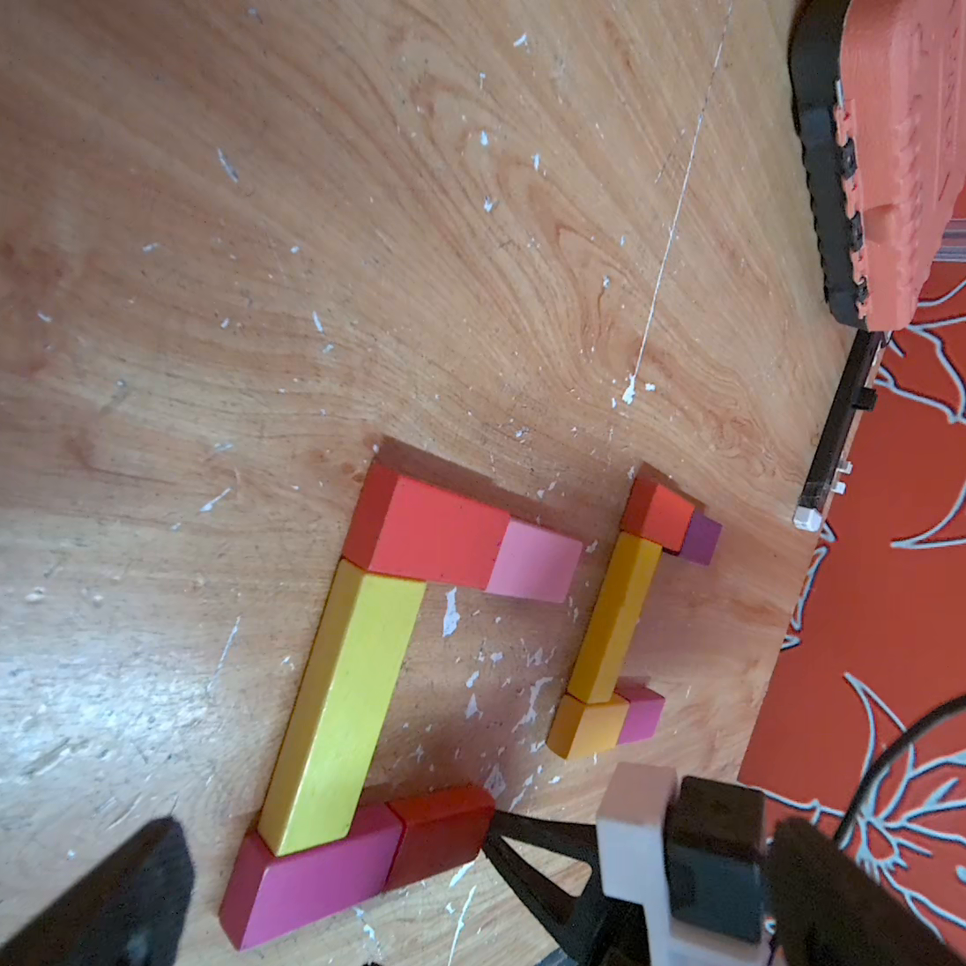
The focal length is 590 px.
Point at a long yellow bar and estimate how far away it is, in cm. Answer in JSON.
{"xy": [368, 619], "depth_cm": 18.9}
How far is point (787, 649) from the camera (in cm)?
78.8
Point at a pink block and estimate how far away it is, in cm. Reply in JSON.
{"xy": [280, 894], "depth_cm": 19.1}
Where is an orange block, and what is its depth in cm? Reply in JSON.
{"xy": [656, 512], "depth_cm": 32.1}
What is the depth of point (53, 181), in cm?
11.4
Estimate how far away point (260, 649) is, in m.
0.177
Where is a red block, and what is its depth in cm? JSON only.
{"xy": [421, 534], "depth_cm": 19.5}
